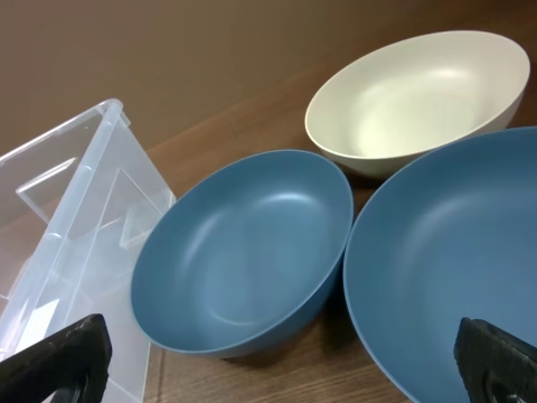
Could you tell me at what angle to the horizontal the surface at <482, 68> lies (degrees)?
67
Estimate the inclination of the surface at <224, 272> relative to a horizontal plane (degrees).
1
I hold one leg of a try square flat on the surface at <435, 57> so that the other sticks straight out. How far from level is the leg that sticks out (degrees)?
24
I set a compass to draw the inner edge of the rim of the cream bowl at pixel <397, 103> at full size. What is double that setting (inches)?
7.5
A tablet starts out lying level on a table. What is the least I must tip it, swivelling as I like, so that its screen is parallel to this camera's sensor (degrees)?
53
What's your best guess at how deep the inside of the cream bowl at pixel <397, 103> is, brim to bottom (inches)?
1.9
